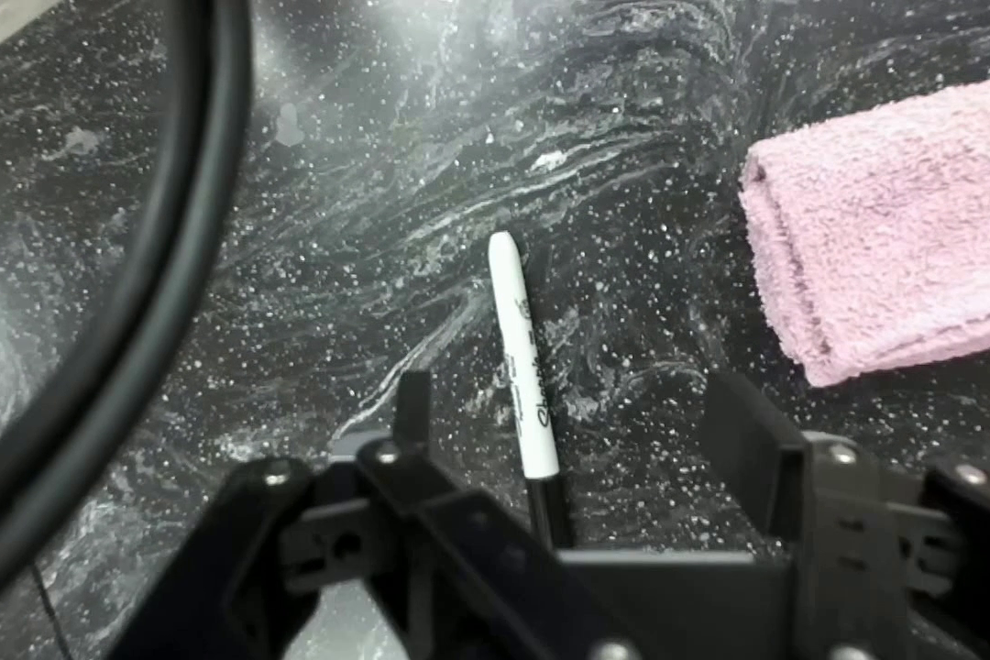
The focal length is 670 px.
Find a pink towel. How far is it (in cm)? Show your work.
Position in the image: (883, 195)
Opposite edges: (874, 109), (930, 361)
Apparent size = √((930 - 874)² + (361 - 109)²) = 258 px
True size ≈ 7.7 cm
Depth = focal length · true size / apparent size = 670 · 7.7 / 258 = 20.0 cm
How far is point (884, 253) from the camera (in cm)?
19.6
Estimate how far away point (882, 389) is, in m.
0.22
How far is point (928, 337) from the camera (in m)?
0.19
